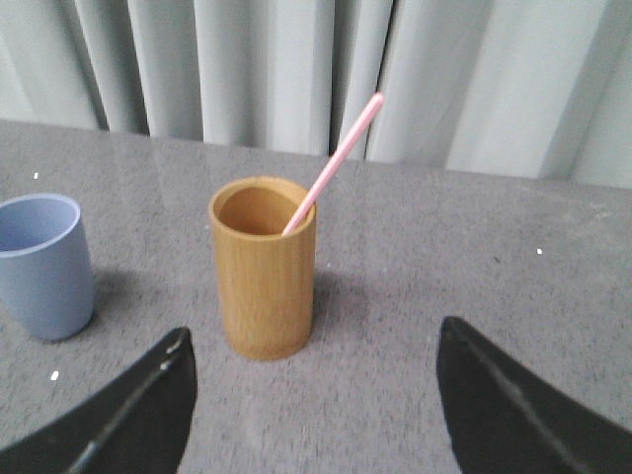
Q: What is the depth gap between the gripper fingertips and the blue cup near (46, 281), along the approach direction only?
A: Around 0.230 m to go.
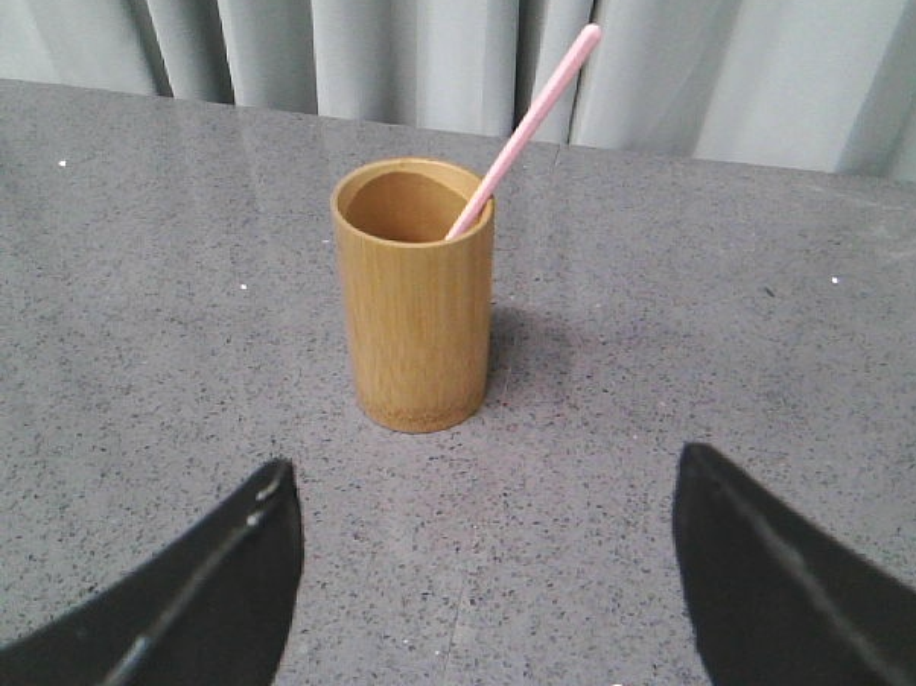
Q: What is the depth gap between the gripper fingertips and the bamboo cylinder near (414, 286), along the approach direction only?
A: Around 0.226 m to go.
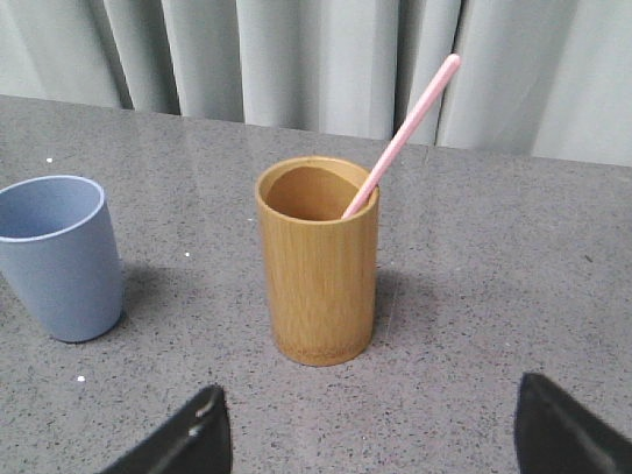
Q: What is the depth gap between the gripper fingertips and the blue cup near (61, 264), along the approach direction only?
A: Around 0.246 m to go.
